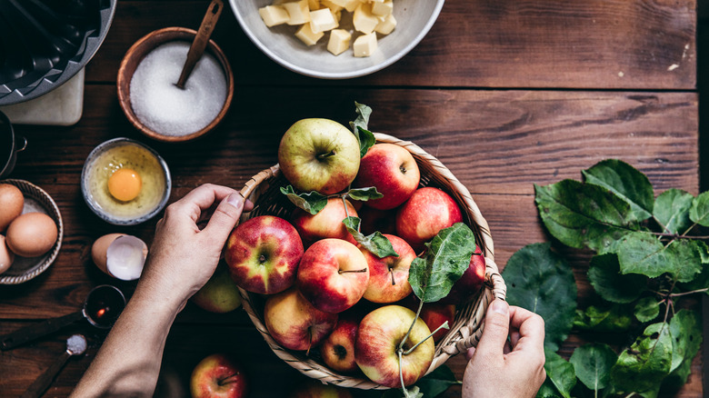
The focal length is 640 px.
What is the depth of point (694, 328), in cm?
70.2
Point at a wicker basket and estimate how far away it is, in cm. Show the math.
Pixel: (464, 314)
Endpoints: (240, 289), (498, 273)
Apparent span = sqrt((498 - 240)^2 + (289 - 273)^2) = 258 px
Actual span ≈ 24.7 cm
Depth = focal length * actual span / apparent span = 640 * 24.7 / 258 = 61.3 cm
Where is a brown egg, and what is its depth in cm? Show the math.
Pixel: (32, 234)
Endpoints: (7, 243), (55, 226)
Apparent span = sqrt((55 - 7)^2 + (243 - 226)^2) = 51 px
Actual span ≈ 5.2 cm
Depth = focal length * actual span / apparent span = 640 * 5.2 / 51 = 65.3 cm
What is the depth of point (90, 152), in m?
0.693
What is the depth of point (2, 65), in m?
0.630
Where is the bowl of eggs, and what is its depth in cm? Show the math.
Pixel: (125, 182)
Endpoints: (84, 164), (167, 199)
Apparent span = sqrt((167 - 84)^2 + (199 - 164)^2) = 90 px
Actual span ≈ 9.7 cm
Depth = focal length * actual span / apparent span = 640 * 9.7 / 90 = 69.0 cm
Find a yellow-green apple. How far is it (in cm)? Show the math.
Pixel: (319, 155)
Endpoints: (279, 145), (358, 165)
Apparent span = sqrt((358 - 279)^2 + (165 - 145)^2) = 81 px
Actual span ≈ 7.2 cm
Depth = focal length * actual span / apparent span = 640 * 7.2 / 81 = 56.9 cm
